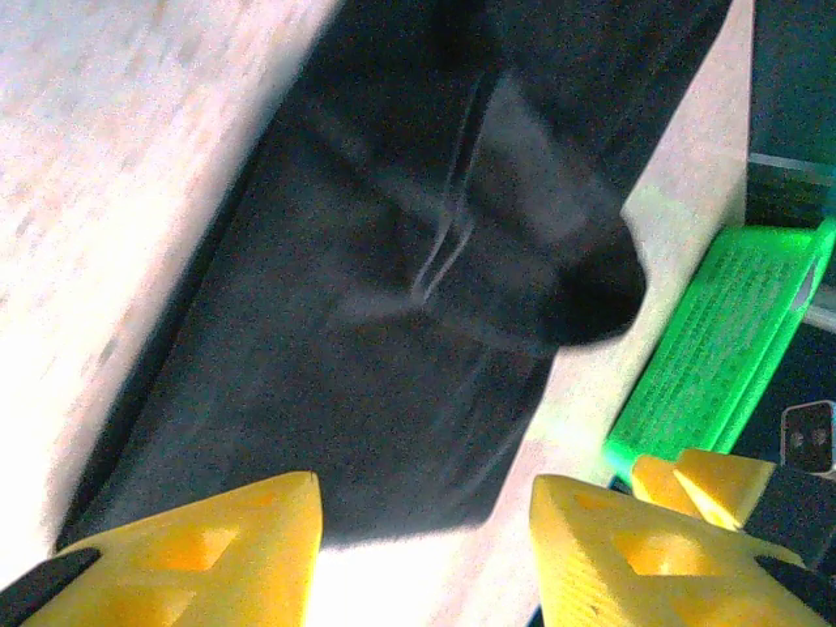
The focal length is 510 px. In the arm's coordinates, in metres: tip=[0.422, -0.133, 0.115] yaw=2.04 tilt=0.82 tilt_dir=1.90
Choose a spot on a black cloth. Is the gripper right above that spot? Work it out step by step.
Black cloth: pixel (382, 205)
Spot straight below the gripper: (190, 307)
Offset right in the picture ≈ 0.067 m
Offset up in the picture ≈ 0.015 m
Picture right, in the arm's axes = (cos(yaw), sin(yaw)) = (cos(2.04), sin(2.04)) = (-0.452, 0.892)
Picture up, in the arm's axes = (-sin(yaw), cos(yaw)) = (-0.892, -0.452)
Move = offset right * picture right + offset up * picture up = 0.067 * (-0.452, 0.892) + 0.015 * (-0.892, -0.452) = (-0.044, 0.053) m
Target = tip + move = (0.422, -0.133) + (-0.044, 0.053) = (0.378, -0.080) m
Length of the move = sqrt((-0.044)^2 + 0.053^2) = 0.069 m
Lined up (within 0.02 m)? 0.069 >= 0.02, so no
